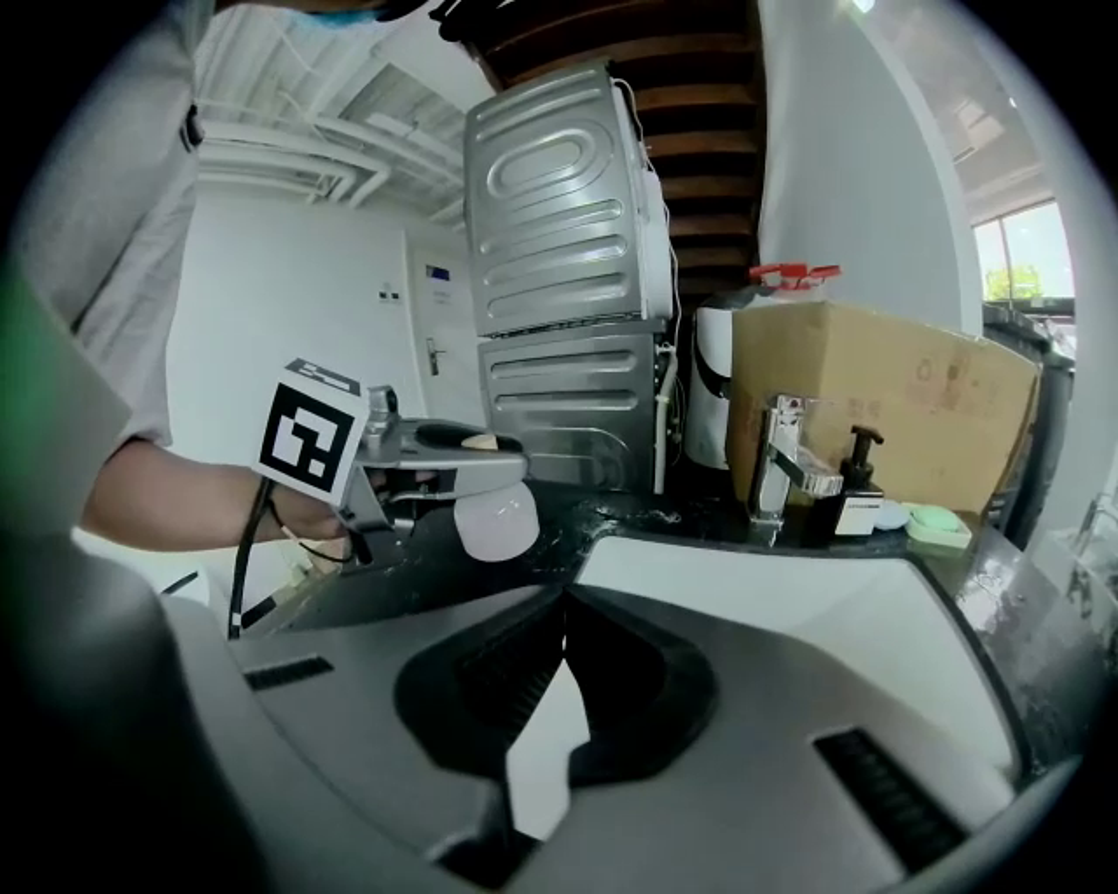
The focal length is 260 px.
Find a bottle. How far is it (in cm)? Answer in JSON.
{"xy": [493, 519], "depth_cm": 22.0}
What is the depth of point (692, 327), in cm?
119.0
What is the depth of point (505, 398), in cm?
75.0
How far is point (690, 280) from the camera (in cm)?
176.7
